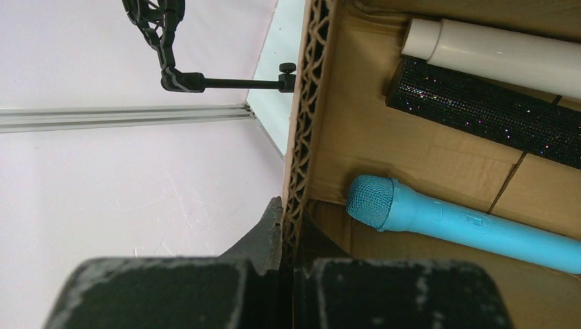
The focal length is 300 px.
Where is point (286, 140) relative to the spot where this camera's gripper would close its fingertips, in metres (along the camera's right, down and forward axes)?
(-0.013, -0.075, 0.519)

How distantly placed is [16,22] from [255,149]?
1.594 ft

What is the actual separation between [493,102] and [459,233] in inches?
4.00

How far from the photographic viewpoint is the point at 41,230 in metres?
0.444

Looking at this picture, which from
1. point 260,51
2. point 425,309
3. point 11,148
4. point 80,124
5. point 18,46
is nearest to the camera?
point 425,309

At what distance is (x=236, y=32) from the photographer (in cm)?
64.1

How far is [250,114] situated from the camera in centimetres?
82.3

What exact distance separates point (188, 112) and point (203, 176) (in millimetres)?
189

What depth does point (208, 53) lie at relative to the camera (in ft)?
2.121

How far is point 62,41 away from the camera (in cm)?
49.0

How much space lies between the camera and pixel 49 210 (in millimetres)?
468

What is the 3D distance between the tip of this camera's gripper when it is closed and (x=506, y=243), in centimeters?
19.2

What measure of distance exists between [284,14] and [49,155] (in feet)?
1.721

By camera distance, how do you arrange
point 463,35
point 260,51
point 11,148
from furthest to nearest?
point 260,51 → point 11,148 → point 463,35

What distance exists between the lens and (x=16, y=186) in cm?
47.3

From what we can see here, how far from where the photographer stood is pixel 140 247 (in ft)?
1.584

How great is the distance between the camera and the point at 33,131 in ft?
1.799

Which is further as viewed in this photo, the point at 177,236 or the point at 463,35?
the point at 177,236

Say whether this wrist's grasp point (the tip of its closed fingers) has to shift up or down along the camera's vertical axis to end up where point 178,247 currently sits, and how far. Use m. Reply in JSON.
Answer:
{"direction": "down", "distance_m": 0.124}

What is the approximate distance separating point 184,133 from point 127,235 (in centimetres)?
28.5

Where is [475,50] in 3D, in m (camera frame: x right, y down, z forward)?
(0.112, -0.070, 0.178)

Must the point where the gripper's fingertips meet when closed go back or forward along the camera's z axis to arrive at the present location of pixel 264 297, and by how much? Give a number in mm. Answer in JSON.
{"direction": "back", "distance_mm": 99}

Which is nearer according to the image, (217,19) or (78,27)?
(78,27)

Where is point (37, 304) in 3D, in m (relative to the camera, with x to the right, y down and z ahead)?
(-0.335, 0.184, 0.384)

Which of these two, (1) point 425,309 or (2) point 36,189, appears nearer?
(1) point 425,309

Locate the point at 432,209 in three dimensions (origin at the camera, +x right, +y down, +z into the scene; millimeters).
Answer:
(109, 35, 229)

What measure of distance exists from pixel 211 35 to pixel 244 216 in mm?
386
